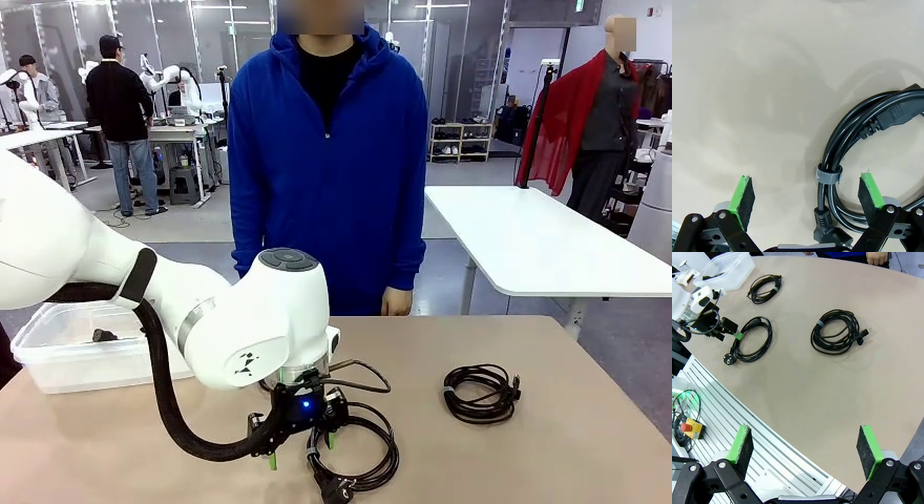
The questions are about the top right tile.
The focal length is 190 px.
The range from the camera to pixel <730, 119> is 15.1 centimetres.
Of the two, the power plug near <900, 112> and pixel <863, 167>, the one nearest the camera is the power plug near <900, 112>.
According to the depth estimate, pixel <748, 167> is 16.5 centimetres from the camera.
